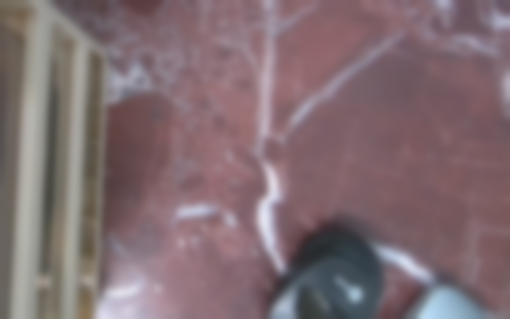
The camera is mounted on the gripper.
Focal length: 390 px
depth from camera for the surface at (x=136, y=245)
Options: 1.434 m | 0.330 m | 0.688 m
0.330 m
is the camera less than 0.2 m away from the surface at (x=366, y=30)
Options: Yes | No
No
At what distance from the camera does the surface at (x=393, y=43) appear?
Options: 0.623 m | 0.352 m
0.352 m
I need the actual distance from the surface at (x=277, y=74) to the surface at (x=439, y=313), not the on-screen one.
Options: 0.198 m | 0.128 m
0.198 m
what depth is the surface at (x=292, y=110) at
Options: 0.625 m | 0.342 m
0.342 m
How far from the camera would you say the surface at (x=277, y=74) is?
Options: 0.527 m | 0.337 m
0.337 m
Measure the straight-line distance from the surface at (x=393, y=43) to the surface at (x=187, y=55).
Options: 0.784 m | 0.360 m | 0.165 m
0.165 m
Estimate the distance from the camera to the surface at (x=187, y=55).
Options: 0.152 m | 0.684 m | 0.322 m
0.322 m
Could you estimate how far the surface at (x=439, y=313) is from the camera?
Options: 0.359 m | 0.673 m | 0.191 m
0.359 m
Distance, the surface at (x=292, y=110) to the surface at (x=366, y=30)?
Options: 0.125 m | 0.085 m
0.085 m
